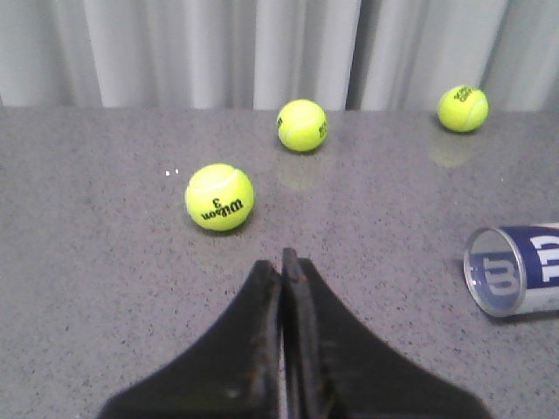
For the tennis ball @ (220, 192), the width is 7 cm.
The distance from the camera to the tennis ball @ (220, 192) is 41 cm.
